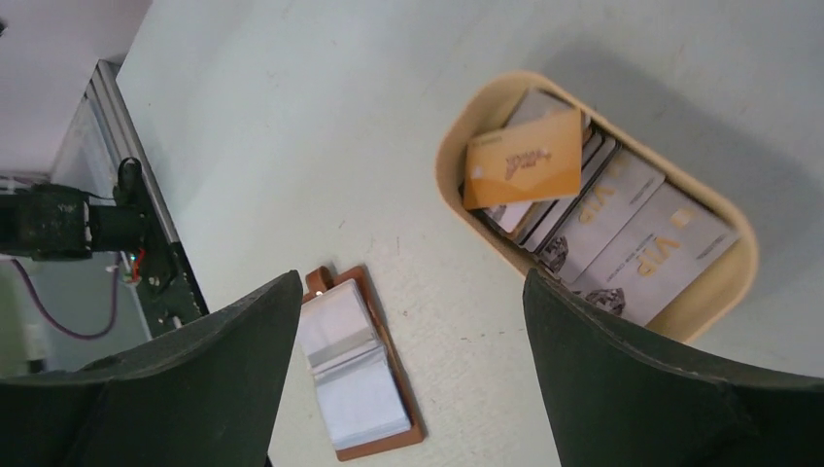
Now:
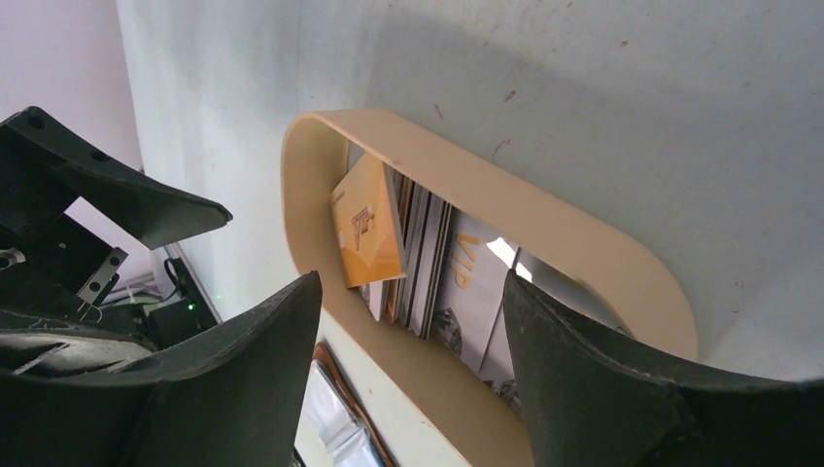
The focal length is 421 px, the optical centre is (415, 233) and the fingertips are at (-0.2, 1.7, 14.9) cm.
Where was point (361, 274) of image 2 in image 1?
[503, 196]
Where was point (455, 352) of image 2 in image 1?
[552, 270]
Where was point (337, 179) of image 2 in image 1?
[480, 130]
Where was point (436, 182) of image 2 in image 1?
[639, 143]
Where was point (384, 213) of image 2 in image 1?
[569, 153]
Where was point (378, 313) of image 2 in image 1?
[512, 225]
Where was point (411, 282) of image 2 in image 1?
[543, 212]
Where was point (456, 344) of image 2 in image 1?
[557, 263]
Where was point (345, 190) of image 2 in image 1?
[503, 136]
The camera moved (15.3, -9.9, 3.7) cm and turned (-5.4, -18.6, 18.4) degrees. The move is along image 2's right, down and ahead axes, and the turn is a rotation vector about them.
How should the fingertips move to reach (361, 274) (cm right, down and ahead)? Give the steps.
In image 1: (503, 196)
Lens distortion: small
Corrected for the turn = (503, 196) rotated by (5.4, 18.6, -18.4) degrees = (636, 95)
Parallax in x = 636 - 361 = 275 px
Pixels from centre = 636 - 415 = 221 px
Depth = (focal length * move right - pixels from centre * move ahead) / parallax = (421 * 15.3 - 221 * 3.7) / 275 = (6441.3 - 817.7) / 275 = 5623.6 / 275 = 20.4 cm
Right of the camera = (x - centre x) * depth / focal length = (361 - 415) * 20.4 / 421 = -2.6 cm
Down from the camera = (y - centre y) * depth / focal length = (274 - 233) * 20.4 / 421 = 2.0 cm
Offset = (right, down, depth) - fingertips = (-2.6, 2.0, 20.4) - (-0.2, 1.7, 14.9) = (-2.4, 0.3, 5.5) cm
Would the fingertips close on that exact spot? no
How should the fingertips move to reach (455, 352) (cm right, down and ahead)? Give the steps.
In image 1: (552, 270)
Lens distortion: small
Corrected for the turn = (552, 270) rotated by (5.4, 18.6, -18.4) degrees = (725, 155)
Parallax in x = 725 - 455 = 270 px
Pixels from centre = 725 - 415 = 310 px
Depth = (focal length * move right - pixels from centre * move ahead) / parallax = (421 * 15.3 - 310 * 3.7) / 270 = (6441.3 - 1147) / 270 = 5294.3 / 270 = 19.6 cm
Right of the camera = (x - centre x) * depth / focal length = (455 - 415) * 19.6 / 421 = 1.9 cm
Down from the camera = (y - centre y) * depth / focal length = (352 - 233) * 19.6 / 421 = 5.5 cm
Offset = (right, down, depth) - fingertips = (1.9, 5.5, 19.6) - (-0.2, 1.7, 14.9) = (2.1, 3.8, 4.7) cm
Would the fingertips close on that exact spot? no
